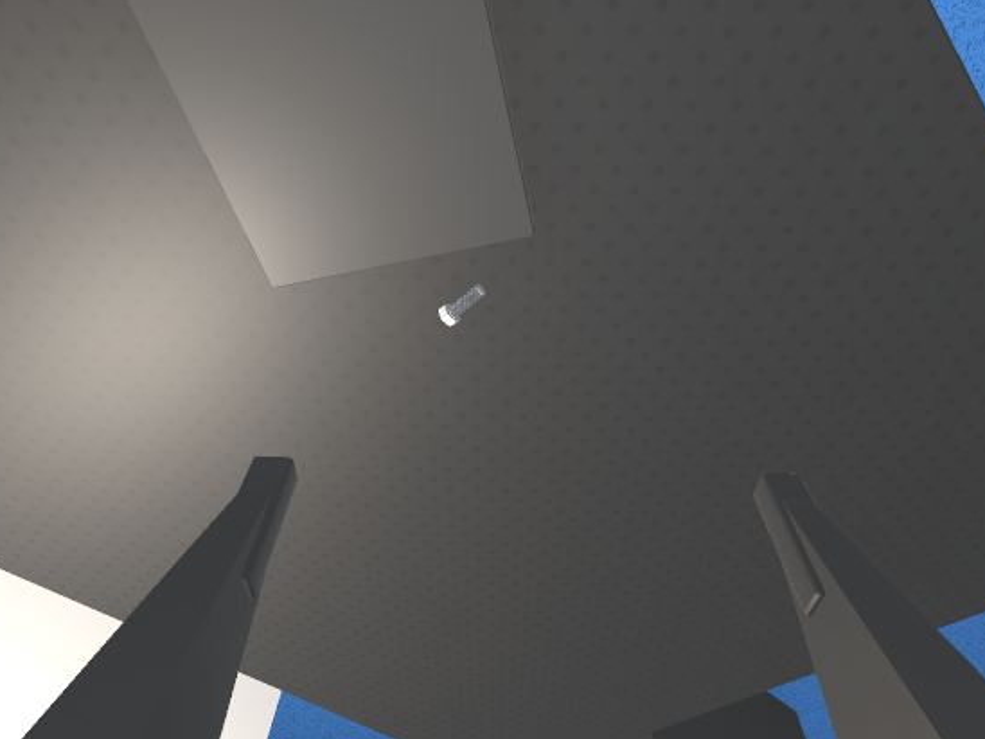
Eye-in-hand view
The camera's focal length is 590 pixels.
Input: Relative to where the hand is now, is the bolt left or right?
Output: Left.
Input: Looking at this frame, how far are the fingertips from the surface at (599, 187)? Round it. Spell it out.
Output: Twenty-four centimetres.
Input: Are my finger tips less than 49 centimetres off from the surface at (748, 243)? Reply YES or NO.
Output: YES.
Input: how far do I still have to push forward to be even with the bolt
Round it. Spell it out.
Output: Twenty-two centimetres.
Input: If the gripper were to line up with the surface at (586, 317), would it shift left or right?
Output: Right.
Input: how far in front of the tool tip is the surface at (586, 317), along the approach
Round it. Spell it out.
Output: Twenty-three centimetres.
